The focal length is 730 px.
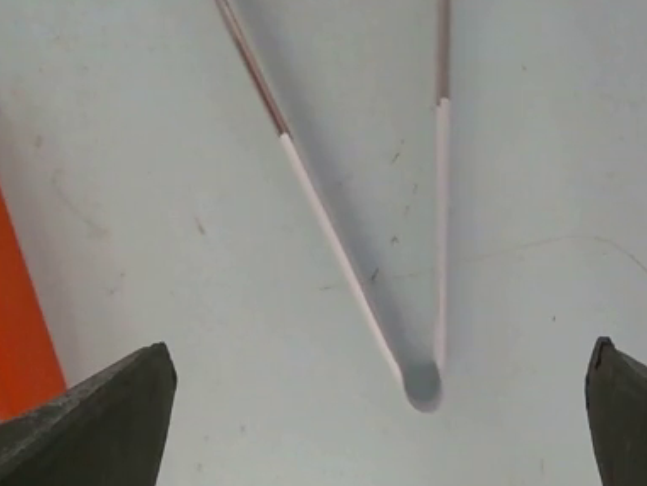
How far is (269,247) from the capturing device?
36.3 cm

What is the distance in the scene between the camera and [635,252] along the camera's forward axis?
35.2 centimetres

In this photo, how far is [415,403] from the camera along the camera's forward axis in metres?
0.357

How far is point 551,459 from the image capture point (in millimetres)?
352

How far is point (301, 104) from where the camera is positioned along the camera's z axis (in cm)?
36.4

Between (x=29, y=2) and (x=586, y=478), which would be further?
(x=29, y=2)

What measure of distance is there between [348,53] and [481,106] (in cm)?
7.0

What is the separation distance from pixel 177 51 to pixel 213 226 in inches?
3.42

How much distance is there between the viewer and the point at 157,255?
1.202 feet

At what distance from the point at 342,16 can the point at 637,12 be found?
0.146 metres

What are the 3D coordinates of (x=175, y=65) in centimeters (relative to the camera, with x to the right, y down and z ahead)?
(-7.1, -8.6, 36.8)

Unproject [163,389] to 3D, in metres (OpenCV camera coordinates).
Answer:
(-0.032, 0.029, 0.148)

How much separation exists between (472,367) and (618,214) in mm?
105

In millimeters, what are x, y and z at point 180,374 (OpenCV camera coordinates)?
(-69, 65, 364)

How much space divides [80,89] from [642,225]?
284 millimetres

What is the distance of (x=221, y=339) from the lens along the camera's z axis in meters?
0.364

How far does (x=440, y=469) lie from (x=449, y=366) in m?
0.052

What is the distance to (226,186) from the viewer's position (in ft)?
1.198

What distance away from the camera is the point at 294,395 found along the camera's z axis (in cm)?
36.1
